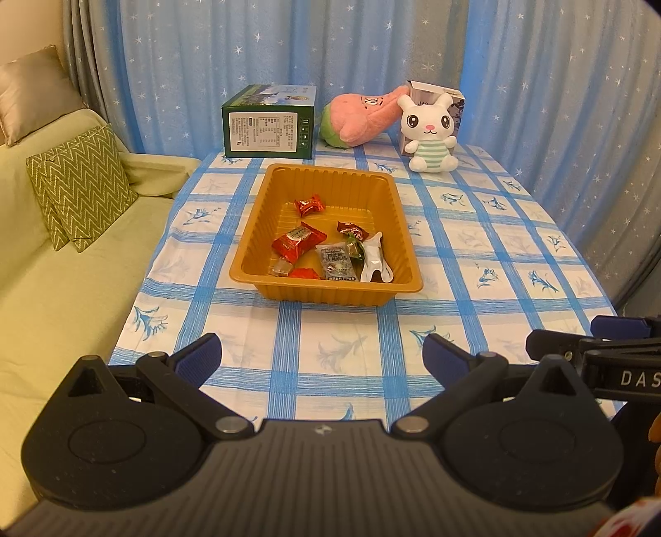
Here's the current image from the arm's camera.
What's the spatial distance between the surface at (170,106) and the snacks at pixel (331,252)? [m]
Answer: 1.095 meters.
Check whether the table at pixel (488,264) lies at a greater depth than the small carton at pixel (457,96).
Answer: Nope.
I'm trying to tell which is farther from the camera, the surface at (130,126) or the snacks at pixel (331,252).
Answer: The surface at (130,126).
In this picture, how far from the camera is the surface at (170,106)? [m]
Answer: 1.050 meters.
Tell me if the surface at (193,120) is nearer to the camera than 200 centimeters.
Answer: Yep.
